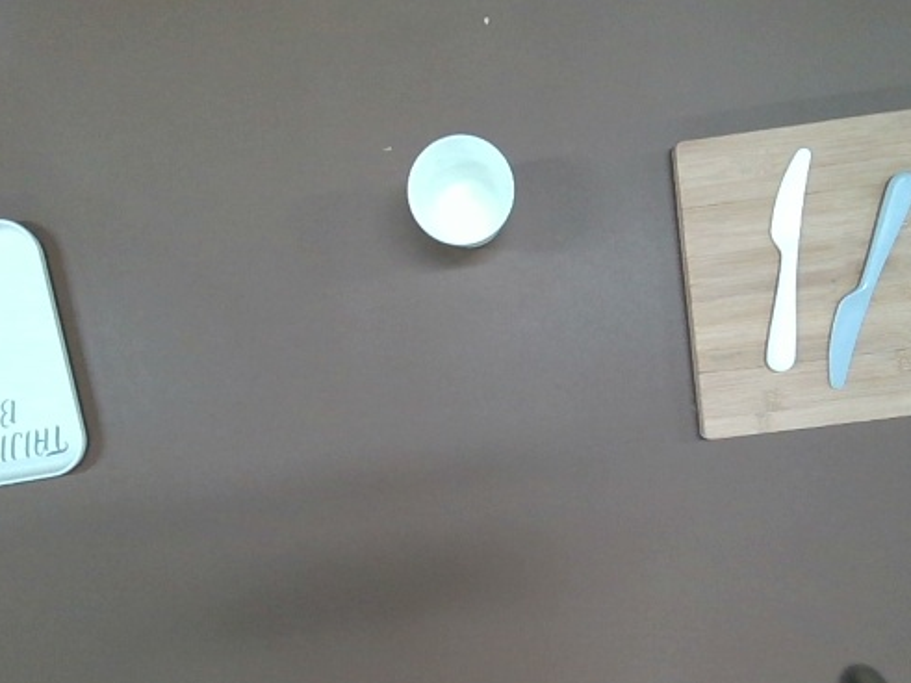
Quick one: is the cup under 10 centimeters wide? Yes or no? Yes.
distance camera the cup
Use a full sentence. The z-distance from the camera to the cup is 53.9 centimeters.
